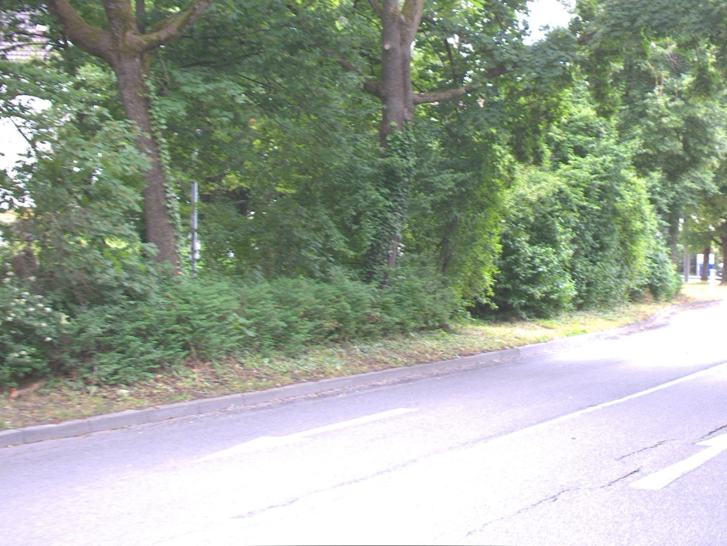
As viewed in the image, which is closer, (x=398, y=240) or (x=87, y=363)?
(x=87, y=363)

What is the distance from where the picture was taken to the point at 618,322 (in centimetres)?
3332

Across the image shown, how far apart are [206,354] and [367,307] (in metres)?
4.77

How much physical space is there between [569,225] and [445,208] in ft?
23.2

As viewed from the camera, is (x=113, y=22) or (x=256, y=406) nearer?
(x=256, y=406)

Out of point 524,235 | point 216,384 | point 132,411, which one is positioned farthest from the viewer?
point 524,235

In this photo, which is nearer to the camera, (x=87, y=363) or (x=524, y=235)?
(x=87, y=363)

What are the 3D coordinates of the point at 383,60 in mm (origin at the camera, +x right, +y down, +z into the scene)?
(363, -3804, 28041)

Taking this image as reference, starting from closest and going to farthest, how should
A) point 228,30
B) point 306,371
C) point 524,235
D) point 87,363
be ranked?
point 87,363 < point 306,371 < point 228,30 < point 524,235

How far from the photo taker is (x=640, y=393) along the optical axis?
18402mm

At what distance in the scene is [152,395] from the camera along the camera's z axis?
15.5 metres

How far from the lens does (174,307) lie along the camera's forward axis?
16.8 meters

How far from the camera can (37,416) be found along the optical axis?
13609 mm

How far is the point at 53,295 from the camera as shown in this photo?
15.2 meters

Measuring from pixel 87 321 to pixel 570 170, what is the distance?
20103 millimetres

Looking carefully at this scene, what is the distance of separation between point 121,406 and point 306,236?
8026mm

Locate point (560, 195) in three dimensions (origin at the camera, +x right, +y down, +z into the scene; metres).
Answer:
(4.13, -1.61, 32.69)

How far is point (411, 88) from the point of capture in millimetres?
24372

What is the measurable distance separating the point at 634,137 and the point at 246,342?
2150 centimetres

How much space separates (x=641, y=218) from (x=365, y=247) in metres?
18.8

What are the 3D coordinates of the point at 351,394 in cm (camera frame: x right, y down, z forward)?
(-14, 141, 1818)

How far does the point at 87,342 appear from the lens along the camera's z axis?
15447 millimetres

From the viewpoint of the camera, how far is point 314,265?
22.5 meters
